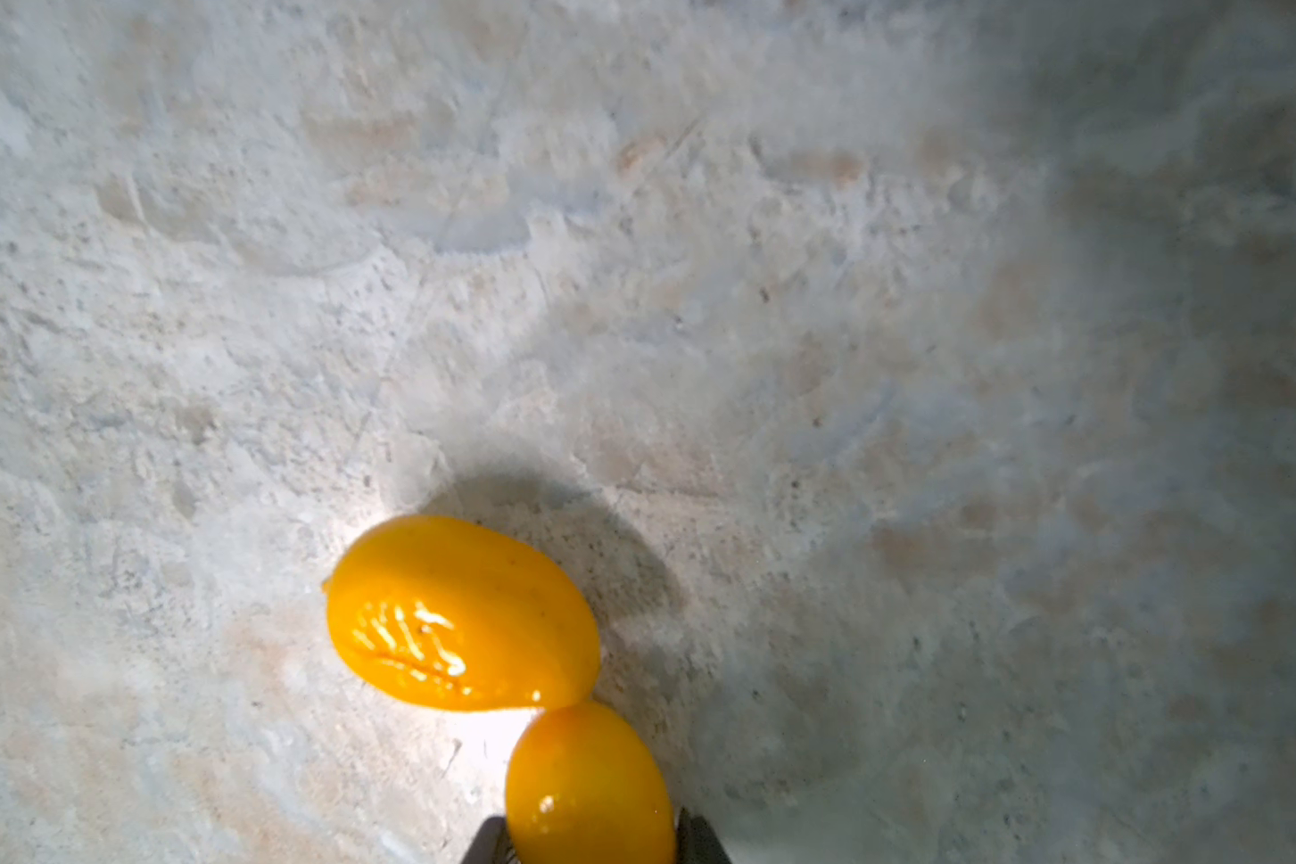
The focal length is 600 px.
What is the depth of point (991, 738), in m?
0.089
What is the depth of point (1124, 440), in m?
0.079
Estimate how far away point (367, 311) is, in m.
0.093
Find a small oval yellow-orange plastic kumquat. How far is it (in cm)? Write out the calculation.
Pixel: (587, 791)
Edges: (519, 859), (672, 815)
Size in pixels = sqrt((672 - 519)^2 + (859 - 815)^2) = 159 px
True size ≈ 2.2 cm
Depth = focal length * true size / size in pixels = 600 * 2.2 / 159 = 8.3 cm
